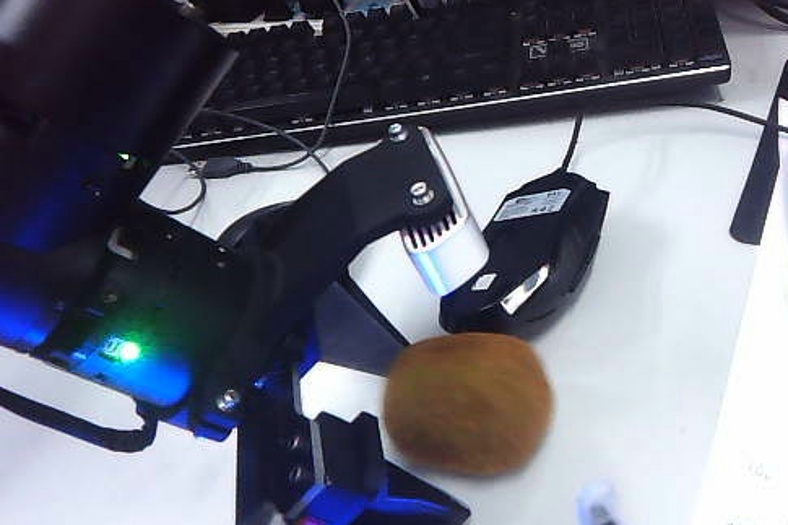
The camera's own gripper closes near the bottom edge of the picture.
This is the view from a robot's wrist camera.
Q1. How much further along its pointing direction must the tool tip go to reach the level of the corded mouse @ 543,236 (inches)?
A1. Still 9.3 inches.

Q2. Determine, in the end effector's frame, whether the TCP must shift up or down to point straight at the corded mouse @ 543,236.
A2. It's down.

